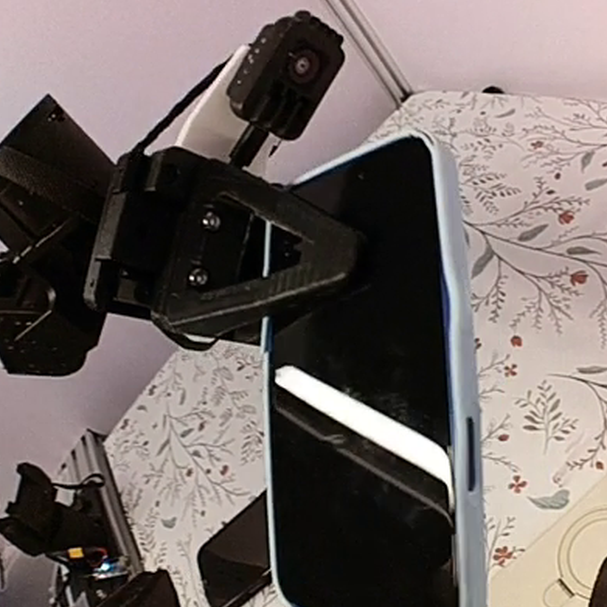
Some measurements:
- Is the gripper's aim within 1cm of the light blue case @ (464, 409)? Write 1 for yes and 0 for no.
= 0
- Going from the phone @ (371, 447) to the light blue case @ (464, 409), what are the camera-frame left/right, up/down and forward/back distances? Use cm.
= right by 2.3, then up by 1.2, then back by 1.4
